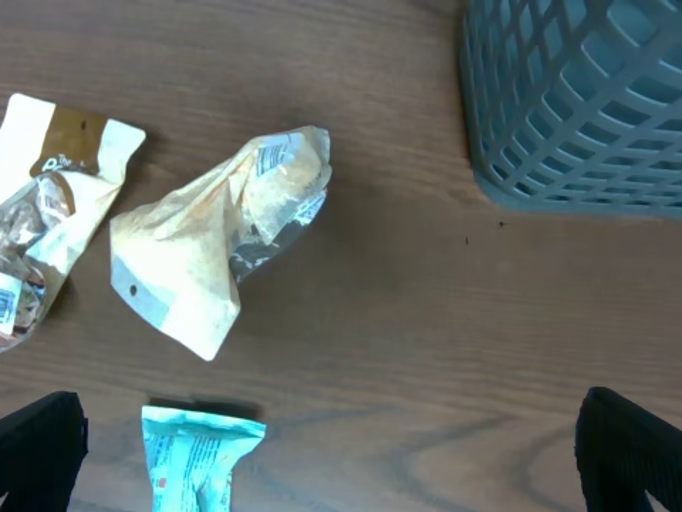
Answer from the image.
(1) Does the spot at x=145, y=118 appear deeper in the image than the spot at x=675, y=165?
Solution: Yes.
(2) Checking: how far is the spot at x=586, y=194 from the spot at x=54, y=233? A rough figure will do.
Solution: 0.41 metres.
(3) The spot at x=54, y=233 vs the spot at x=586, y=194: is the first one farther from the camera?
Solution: No.
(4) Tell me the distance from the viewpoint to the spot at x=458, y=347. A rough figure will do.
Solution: 0.38 metres.
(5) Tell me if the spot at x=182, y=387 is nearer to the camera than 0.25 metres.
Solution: No.
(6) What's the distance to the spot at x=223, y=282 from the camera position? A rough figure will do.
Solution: 0.30 metres.
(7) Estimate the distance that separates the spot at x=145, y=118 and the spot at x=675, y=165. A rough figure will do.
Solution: 0.41 metres.
